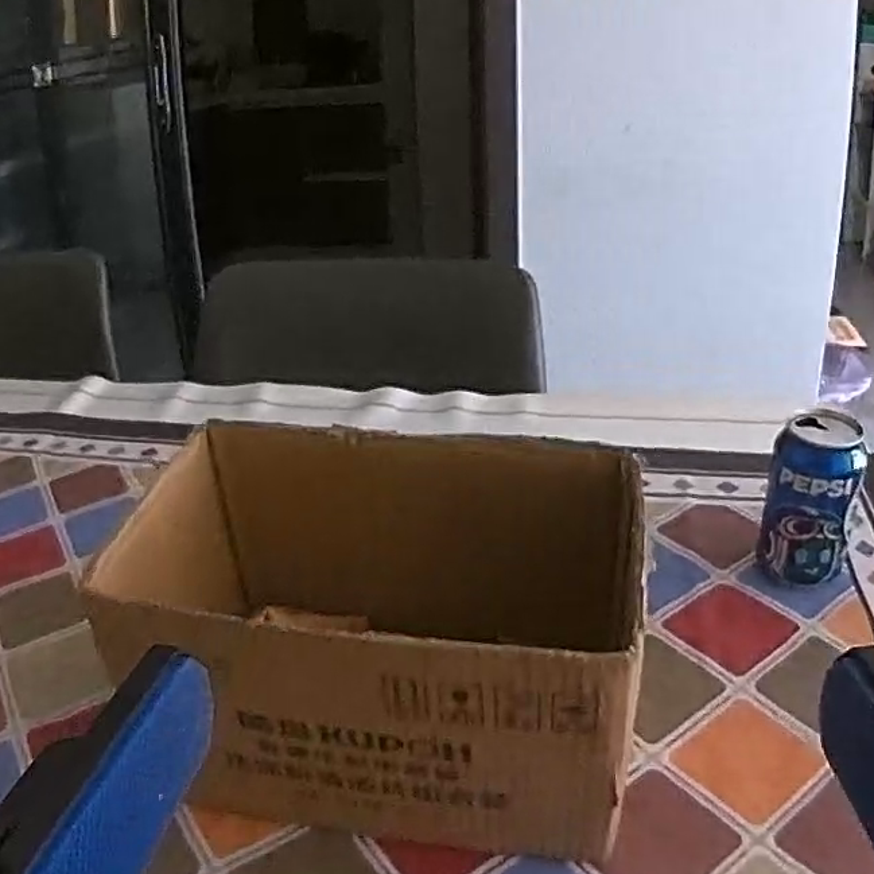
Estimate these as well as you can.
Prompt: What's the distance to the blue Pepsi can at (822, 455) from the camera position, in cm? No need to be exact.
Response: Close to 49 cm.

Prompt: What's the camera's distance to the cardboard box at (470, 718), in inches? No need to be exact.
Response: Its depth is about 12 in.

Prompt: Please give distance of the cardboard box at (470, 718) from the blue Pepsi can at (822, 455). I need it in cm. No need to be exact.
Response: Roughly 29 cm in a straight line.

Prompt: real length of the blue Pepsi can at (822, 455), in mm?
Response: Probably 121 mm.

